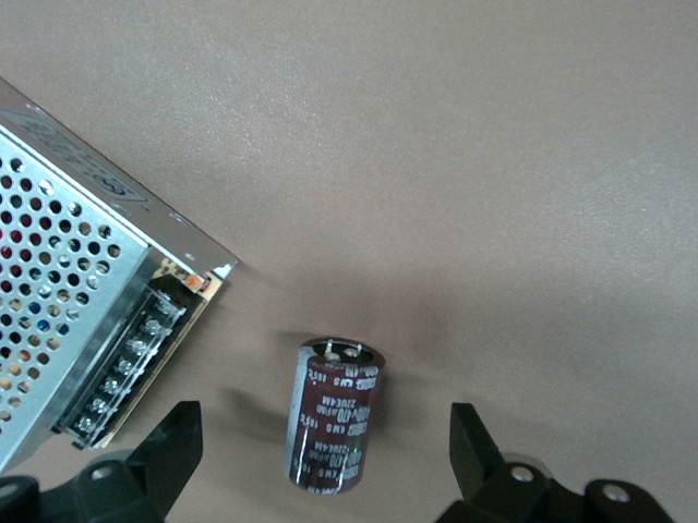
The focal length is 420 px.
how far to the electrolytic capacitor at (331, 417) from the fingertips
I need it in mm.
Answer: The gap is 29 mm.
